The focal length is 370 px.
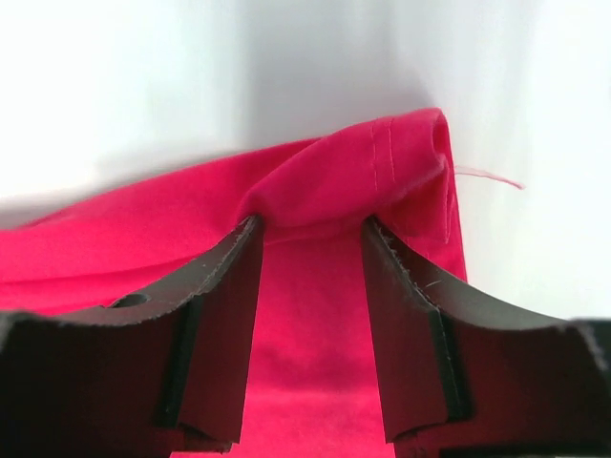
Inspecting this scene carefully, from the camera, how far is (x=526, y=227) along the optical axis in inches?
5.77

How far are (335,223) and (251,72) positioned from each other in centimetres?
7.5

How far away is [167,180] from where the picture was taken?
16.4 centimetres

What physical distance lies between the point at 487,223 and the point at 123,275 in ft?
0.557

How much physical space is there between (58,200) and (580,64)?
0.245 meters

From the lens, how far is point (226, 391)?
102 mm

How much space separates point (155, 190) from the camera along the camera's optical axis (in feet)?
0.539

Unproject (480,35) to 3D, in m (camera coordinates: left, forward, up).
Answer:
(-0.063, 0.134, 0.067)

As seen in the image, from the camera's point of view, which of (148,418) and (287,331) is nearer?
(148,418)

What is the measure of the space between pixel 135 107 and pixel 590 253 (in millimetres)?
216

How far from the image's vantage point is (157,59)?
16.6 centimetres

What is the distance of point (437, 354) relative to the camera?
0.218 feet

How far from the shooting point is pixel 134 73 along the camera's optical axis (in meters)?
0.171

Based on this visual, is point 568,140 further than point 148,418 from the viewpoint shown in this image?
Yes

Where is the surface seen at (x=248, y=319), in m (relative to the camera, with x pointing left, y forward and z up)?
(0.023, 0.128, -0.036)

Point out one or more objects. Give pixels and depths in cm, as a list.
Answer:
- hem (382, 167): 14.2 cm

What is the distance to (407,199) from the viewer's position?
0.486ft

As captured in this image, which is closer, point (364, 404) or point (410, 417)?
point (410, 417)
